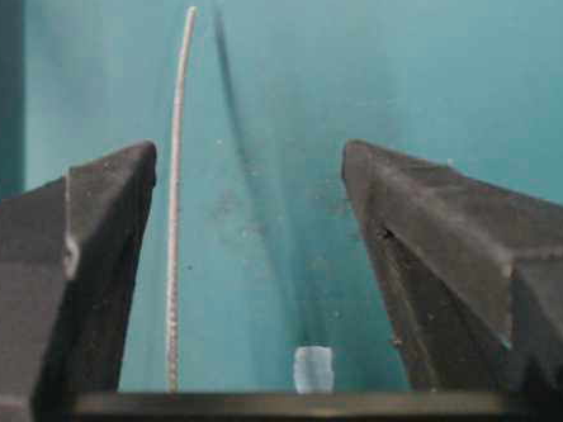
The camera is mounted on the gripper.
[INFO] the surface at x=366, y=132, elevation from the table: 0.000 m.
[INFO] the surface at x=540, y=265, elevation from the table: 0.135 m.
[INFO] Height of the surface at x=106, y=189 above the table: 0.118 m.
